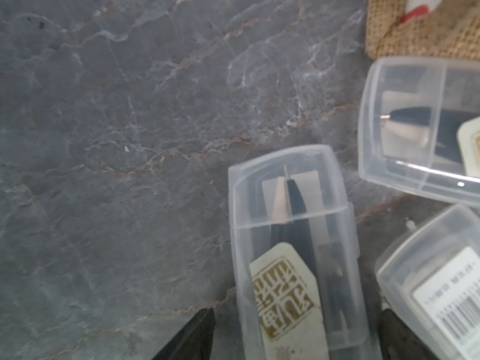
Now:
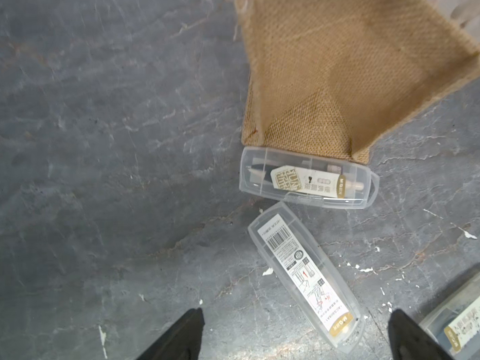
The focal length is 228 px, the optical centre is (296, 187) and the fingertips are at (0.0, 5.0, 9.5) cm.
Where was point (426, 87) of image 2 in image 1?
out of view
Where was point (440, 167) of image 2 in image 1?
out of view
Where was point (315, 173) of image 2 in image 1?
out of view
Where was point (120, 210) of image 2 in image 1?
[114, 219]
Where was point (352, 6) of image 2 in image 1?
out of view
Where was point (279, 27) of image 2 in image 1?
out of view
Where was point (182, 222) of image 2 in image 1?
[237, 247]
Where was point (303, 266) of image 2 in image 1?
out of view
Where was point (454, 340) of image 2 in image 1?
out of view
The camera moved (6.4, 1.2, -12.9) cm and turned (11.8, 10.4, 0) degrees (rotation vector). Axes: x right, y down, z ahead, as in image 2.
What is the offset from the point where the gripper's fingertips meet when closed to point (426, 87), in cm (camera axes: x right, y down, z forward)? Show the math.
Match in image 1: out of view, so can't triangulate
Estimated depth ≈ 13.0 cm
Right of the camera ≈ 7.4 cm
Down from the camera ≈ -5.3 cm
Offset = (right, down, depth) − fingertips = (7.4, -5.3, 13.0) − (0.0, 5.0, 9.5) = (7.4, -10.3, 3.5) cm
Between the fingers? no
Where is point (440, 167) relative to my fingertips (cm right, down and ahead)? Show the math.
Match in image 1: out of view, so can't triangulate
Estimated depth ≈ 25.9 cm
Right of the camera ≈ 16.4 cm
Down from the camera ≈ -2.1 cm
Offset = (right, down, depth) − fingertips = (16.4, -2.1, 25.9) − (0.0, 5.0, 9.5) = (16.4, -7.1, 16.4) cm
Between the fingers? no
